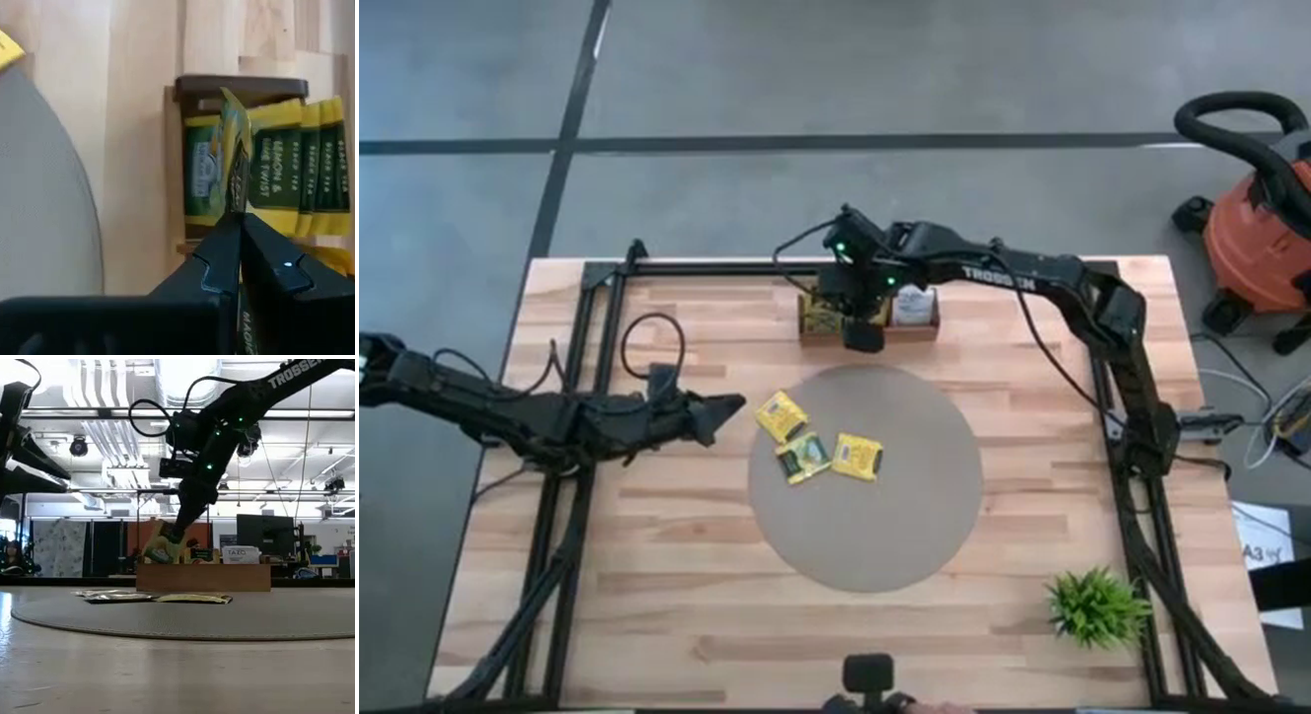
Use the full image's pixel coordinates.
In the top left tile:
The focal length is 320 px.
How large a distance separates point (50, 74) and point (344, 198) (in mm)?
186

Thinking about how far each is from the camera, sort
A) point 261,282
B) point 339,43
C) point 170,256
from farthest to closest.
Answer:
point 339,43
point 170,256
point 261,282

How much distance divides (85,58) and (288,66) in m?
0.141

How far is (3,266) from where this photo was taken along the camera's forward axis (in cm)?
19.6

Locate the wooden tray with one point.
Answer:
[240,89]

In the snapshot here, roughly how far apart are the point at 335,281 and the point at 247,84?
4.76 inches

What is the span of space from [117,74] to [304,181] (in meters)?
0.143

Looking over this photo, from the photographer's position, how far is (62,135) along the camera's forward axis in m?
0.207

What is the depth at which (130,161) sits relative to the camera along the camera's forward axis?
0.210m

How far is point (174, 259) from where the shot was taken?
0.673 ft

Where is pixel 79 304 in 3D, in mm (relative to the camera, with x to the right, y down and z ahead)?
(-10, 14, 36)

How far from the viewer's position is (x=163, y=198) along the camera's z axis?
0.686 ft

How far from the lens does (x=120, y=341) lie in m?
0.036

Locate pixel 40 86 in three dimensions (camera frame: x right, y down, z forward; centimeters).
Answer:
(-8.4, -5.7, 20.9)

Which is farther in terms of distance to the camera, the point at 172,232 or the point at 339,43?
the point at 339,43

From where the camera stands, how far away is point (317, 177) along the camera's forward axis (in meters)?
0.129

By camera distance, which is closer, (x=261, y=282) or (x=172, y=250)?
(x=261, y=282)

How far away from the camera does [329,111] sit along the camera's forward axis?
0.435ft
